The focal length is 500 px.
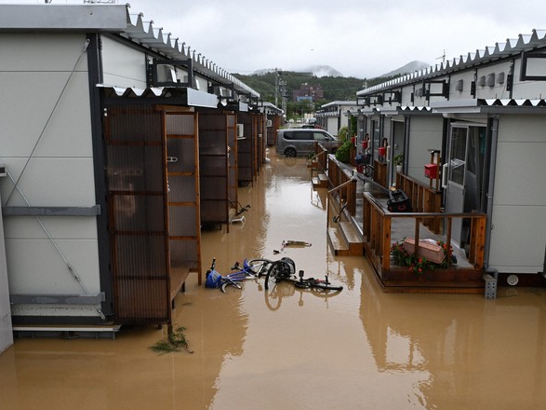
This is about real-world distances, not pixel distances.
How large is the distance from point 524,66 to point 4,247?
274 inches

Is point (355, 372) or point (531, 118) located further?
point (531, 118)

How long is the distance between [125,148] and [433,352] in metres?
3.77

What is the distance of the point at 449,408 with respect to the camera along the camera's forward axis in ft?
13.5

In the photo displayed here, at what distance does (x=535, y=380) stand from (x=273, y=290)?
135 inches

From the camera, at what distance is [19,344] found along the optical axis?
529cm

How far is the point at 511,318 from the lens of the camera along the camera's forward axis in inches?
234

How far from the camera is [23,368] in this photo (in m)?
4.78

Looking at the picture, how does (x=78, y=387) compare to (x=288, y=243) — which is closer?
(x=78, y=387)

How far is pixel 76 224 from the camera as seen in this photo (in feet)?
17.2

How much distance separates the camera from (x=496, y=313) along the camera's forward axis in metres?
6.09

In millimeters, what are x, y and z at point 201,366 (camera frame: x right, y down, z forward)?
(-685, 1544, 4803)

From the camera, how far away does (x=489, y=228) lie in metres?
6.75

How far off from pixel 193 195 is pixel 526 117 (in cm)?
464

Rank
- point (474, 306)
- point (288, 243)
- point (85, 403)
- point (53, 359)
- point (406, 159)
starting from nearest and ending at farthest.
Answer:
1. point (85, 403)
2. point (53, 359)
3. point (474, 306)
4. point (288, 243)
5. point (406, 159)

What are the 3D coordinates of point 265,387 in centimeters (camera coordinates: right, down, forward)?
(-7, 160, 442)

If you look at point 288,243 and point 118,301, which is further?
point 288,243

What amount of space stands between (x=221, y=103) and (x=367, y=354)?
6188 mm

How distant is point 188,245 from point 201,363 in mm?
2469

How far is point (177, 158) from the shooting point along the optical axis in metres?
7.15

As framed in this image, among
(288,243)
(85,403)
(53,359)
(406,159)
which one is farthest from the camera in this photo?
(406,159)

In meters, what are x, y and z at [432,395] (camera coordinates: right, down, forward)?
(1.39, 1.65, 4.31)

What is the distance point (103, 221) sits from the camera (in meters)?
5.19
